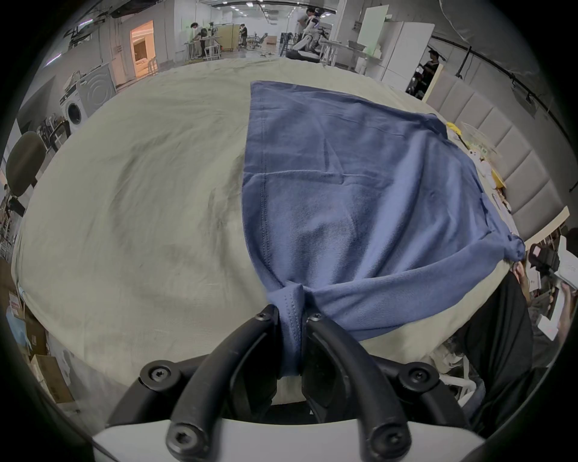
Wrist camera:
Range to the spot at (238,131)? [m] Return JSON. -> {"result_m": 0.171}
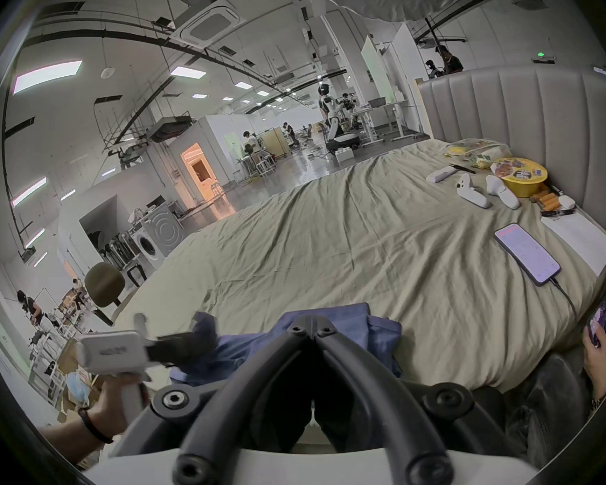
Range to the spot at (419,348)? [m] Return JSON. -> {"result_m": 0.227}
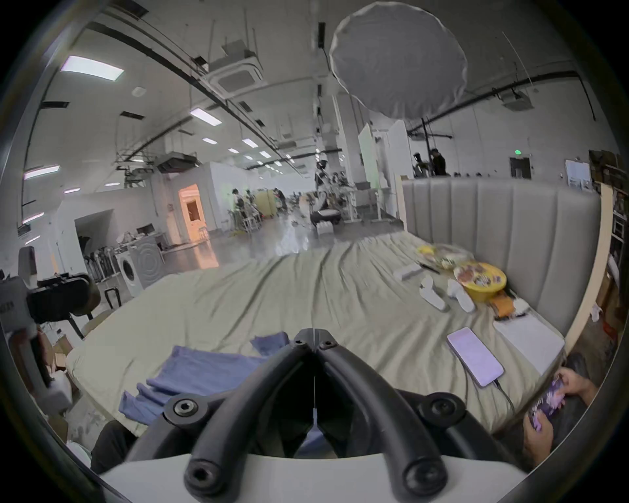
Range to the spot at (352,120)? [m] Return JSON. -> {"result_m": 4.945}
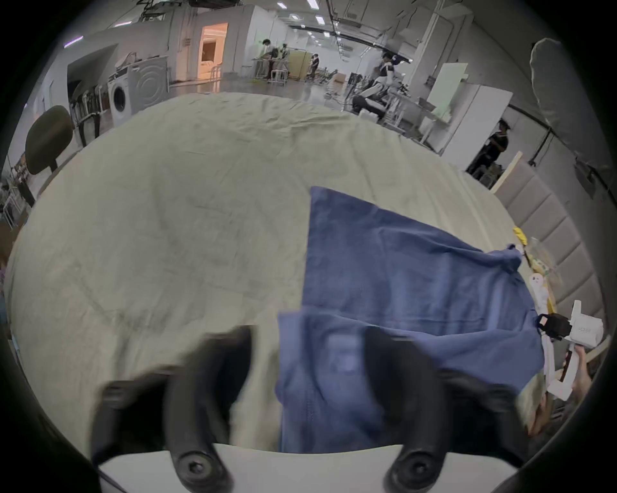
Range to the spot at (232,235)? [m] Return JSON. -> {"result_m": 0.173}
